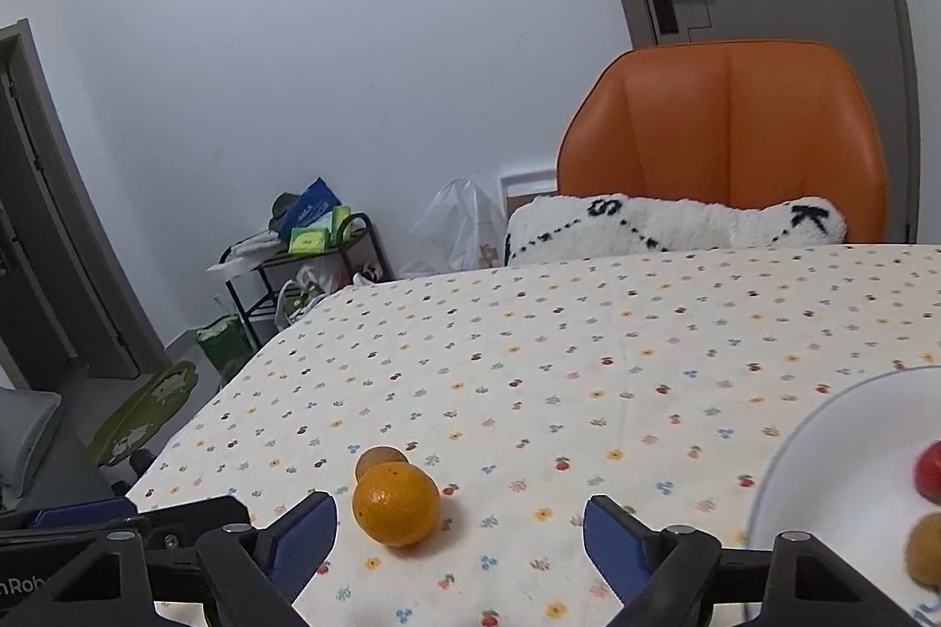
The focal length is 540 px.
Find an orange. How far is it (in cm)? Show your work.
Location: (397, 505)
Edge pixels: (364, 475), (431, 535)
Size in the image = sqrt((431 - 364)**2 + (535 - 475)**2) = 90 px
True size ~ 4.0 cm
Distance = focal length * true size / size in the image = 540 * 4.0 / 90 = 24.0 cm
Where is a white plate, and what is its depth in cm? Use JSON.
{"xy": [824, 446], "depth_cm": 16.9}
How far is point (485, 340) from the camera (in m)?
0.37
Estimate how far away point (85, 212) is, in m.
2.04
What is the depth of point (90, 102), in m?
1.92
